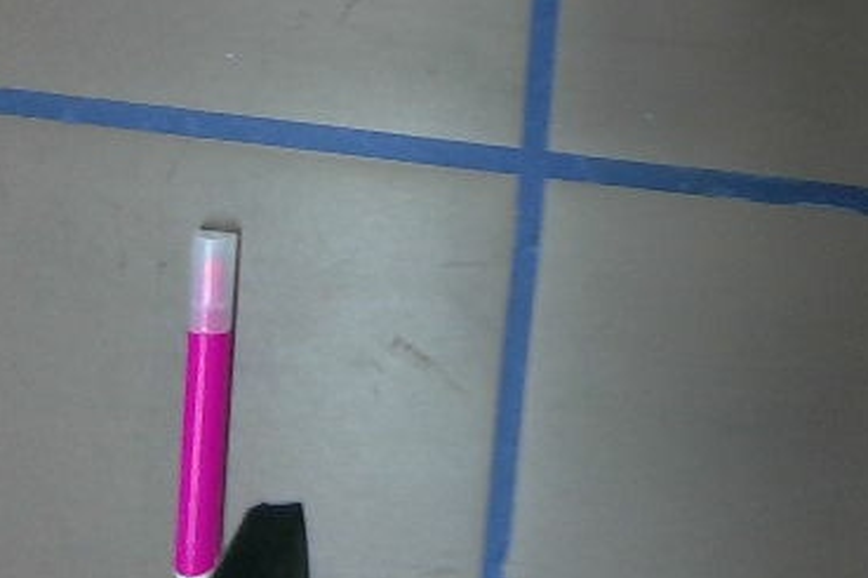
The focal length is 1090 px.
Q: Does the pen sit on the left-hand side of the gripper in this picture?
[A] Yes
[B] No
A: A
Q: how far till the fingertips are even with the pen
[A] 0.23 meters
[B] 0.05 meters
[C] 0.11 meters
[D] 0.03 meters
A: A
